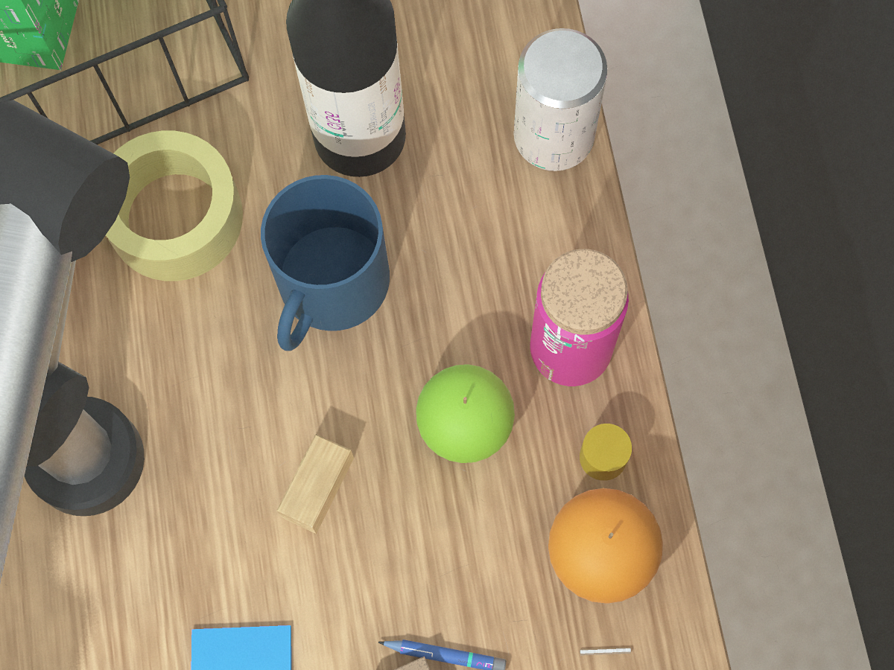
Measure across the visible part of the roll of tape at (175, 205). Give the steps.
Real size ≈ 11.7 cm
Edge pixels: (168, 281), (183, 133)
Apparent size = sqrt((183 - 168)^2 + (281 - 133)^2) = 149 px
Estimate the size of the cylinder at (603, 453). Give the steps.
Real size ≈ 4.3 cm
Edge pixels: (592, 477), (618, 426)
Apparent size = sqrt((618 - 592)^2 + (477 - 426)^2) = 57 px
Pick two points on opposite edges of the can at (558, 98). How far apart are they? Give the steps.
Real size ≈ 6.3 cm
Edge pixels: (516, 96), (601, 102)
Apparent size = sqrt((601 - 516)^2 + (102 - 96)^2) = 85 px
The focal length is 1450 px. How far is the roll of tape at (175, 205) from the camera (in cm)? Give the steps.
Distance = focal length * real size / apparent size = 1450 * 11.7 / 149 = 113.9 cm
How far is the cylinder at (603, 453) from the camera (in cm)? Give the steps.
Distance = focal length * real size / apparent size = 1450 * 4.3 / 57 = 109.4 cm
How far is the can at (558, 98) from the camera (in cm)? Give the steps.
Distance = focal length * real size / apparent size = 1450 * 6.3 / 85 = 107.5 cm
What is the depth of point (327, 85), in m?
1.029
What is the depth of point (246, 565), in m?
1.088
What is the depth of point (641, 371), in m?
1.128
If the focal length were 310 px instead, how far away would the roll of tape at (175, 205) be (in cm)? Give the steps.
Distance = focal length * real size / apparent size = 310 * 11.7 / 149 = 24.3 cm
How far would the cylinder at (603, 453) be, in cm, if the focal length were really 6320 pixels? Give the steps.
Distance = focal length * real size / apparent size = 6320 * 4.3 / 57 = 476.8 cm
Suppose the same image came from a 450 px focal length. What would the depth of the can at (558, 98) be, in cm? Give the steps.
Distance = focal length * real size / apparent size = 450 * 6.3 / 85 = 33.4 cm
